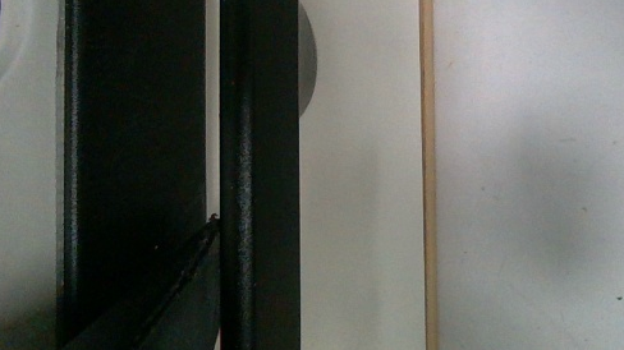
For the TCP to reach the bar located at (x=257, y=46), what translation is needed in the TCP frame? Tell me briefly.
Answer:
About 2.9 cm left, 3.4 cm up and 0.3 cm forward.
